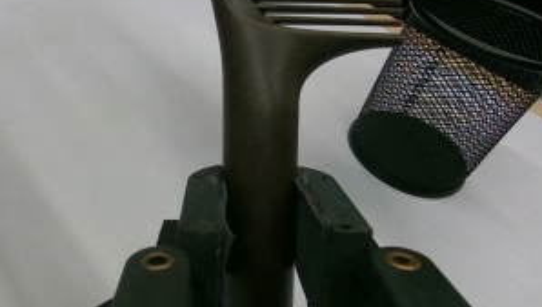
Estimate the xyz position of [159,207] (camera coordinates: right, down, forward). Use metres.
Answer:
(-0.059, 0.028, 0.200)

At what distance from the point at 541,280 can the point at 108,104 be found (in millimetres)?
276

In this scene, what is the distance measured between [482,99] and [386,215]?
7.9 cm

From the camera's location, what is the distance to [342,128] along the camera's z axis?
0.296 meters

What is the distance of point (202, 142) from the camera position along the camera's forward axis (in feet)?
0.807

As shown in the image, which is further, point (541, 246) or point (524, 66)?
point (541, 246)

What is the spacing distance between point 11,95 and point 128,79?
76 mm

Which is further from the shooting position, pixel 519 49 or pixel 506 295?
pixel 519 49

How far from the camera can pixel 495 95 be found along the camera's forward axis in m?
0.213

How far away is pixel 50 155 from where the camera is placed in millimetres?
206

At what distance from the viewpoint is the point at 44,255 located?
0.164 metres

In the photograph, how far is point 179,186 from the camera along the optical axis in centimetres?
21.5

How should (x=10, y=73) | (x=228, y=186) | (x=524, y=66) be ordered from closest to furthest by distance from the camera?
(x=228, y=186)
(x=524, y=66)
(x=10, y=73)

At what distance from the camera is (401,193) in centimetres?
25.8

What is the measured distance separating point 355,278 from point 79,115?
0.701ft

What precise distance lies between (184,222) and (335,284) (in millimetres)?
32

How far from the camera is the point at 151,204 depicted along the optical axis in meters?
0.201

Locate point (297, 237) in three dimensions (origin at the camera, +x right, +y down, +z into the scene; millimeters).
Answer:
(6, 20, 94)

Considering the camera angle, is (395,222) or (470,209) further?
(470,209)

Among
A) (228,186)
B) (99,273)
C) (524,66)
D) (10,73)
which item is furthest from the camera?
(10,73)

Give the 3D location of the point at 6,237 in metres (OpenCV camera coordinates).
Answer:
(-0.121, 0.038, 0.165)

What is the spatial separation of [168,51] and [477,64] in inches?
8.47

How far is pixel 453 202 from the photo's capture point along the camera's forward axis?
0.871ft
